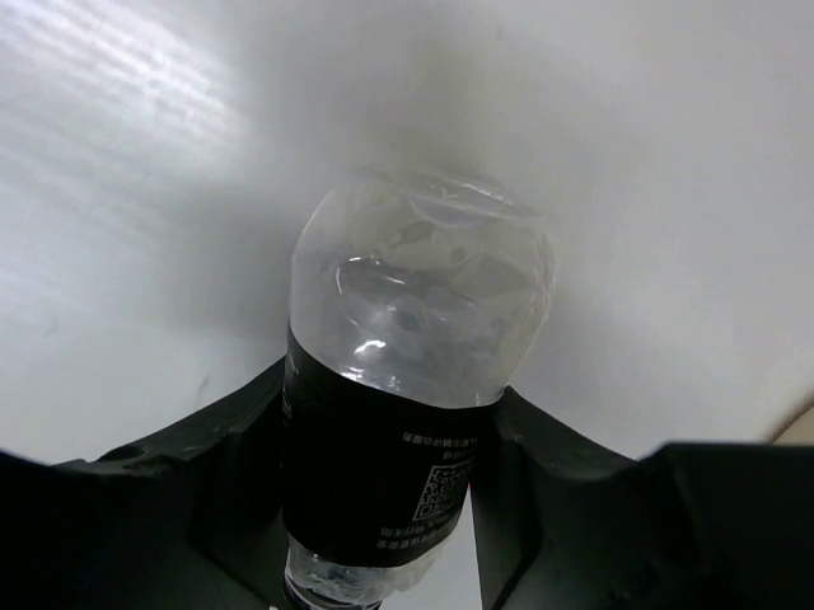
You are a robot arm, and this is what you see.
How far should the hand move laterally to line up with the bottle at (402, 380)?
5 mm right.
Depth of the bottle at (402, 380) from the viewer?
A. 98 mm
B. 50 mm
A. 98 mm
